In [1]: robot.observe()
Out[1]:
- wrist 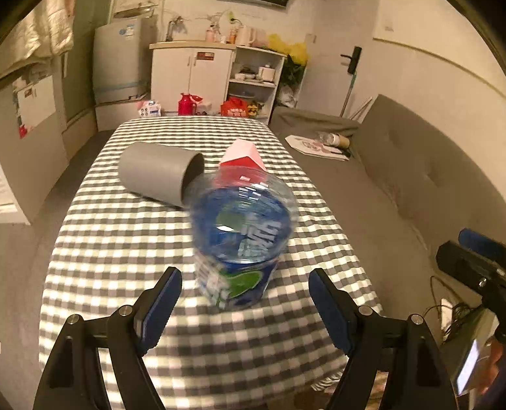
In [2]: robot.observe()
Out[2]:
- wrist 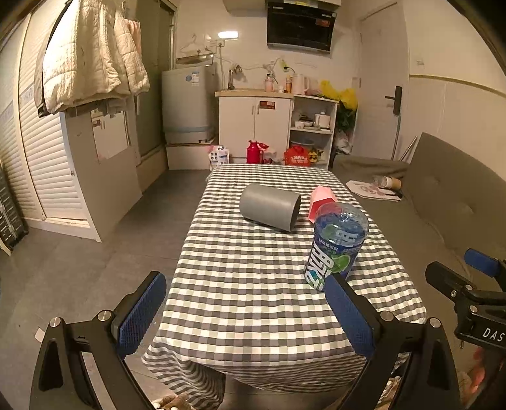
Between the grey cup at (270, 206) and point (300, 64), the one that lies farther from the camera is point (300, 64).
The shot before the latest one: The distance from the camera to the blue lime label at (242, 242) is 108 millimetres.
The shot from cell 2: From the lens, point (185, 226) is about 1184 millimetres away.
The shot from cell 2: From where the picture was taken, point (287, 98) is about 1735 millimetres away.
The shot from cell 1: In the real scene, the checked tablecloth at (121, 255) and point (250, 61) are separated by 2109 millimetres, point to point.
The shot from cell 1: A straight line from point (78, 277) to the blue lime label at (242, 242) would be 190 millimetres long.
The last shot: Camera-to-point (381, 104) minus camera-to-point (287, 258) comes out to 1101 millimetres.
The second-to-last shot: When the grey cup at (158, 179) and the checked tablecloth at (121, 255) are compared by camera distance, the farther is the grey cup.
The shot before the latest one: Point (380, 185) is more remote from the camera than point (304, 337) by 729 millimetres.
